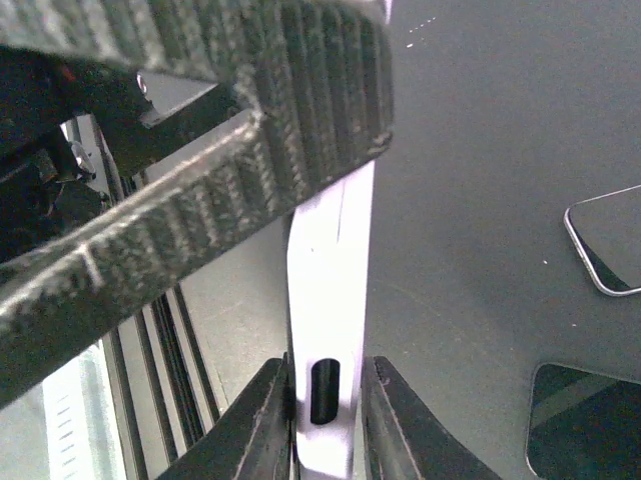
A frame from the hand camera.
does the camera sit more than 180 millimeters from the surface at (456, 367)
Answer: yes
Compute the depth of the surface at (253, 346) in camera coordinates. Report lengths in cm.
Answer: 32.5 centimeters
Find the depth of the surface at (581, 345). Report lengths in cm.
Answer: 25.5 centimeters
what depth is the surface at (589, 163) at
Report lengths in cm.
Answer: 29.9 centimeters
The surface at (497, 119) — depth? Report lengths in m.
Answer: 0.338 meters
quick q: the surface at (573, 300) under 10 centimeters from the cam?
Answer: no
